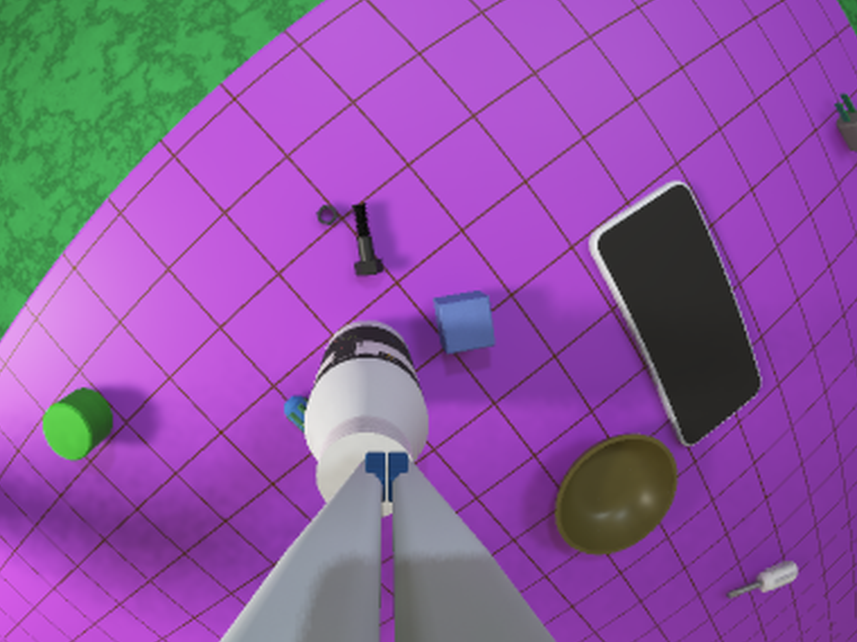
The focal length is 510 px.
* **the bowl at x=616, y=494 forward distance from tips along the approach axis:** 0.139 m
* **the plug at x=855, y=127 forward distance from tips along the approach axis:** 0.128 m
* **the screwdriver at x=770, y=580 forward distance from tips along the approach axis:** 0.131 m
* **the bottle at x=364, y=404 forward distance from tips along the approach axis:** 0.031 m
